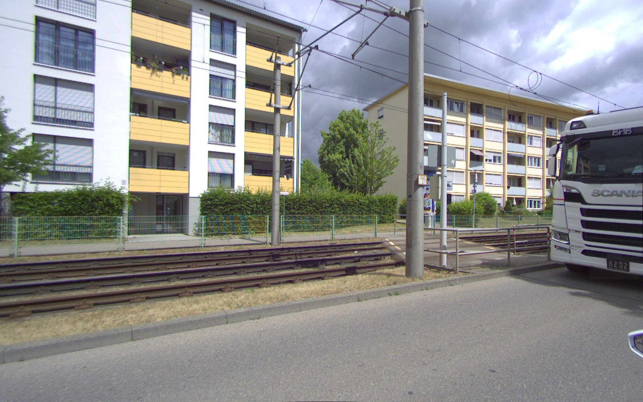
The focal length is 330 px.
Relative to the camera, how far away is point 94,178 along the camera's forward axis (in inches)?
670

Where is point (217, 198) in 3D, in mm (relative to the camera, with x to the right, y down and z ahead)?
(-5563, -268, 17281)

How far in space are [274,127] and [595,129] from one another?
10021mm

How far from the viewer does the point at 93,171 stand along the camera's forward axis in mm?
17001

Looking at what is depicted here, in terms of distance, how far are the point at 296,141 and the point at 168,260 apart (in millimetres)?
15722

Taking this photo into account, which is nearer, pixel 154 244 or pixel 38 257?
pixel 38 257

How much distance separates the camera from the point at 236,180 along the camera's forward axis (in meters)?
20.9

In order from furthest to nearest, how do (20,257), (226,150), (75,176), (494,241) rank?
1. (226,150)
2. (75,176)
3. (494,241)
4. (20,257)

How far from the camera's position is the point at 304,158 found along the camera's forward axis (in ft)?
127

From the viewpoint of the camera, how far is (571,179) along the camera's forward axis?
7.08m

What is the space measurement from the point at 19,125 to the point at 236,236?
9393mm

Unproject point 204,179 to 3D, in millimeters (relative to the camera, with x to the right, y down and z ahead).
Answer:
(-7205, -1402, 19919)

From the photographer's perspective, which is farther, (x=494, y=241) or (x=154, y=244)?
(x=494, y=241)

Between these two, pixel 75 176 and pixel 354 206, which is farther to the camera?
pixel 354 206

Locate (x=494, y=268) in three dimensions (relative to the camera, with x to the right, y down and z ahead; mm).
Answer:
(3625, 1341, 7028)

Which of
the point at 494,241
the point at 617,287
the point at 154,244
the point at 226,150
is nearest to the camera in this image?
the point at 617,287

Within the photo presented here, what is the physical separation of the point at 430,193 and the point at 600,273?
157 inches

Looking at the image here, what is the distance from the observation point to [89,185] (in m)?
14.5

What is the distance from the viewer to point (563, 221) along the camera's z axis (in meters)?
7.20

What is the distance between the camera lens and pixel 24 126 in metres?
15.6

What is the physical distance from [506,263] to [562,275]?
113 cm

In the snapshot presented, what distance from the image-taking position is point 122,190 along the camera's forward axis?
15212 millimetres

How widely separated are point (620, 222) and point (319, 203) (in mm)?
15502
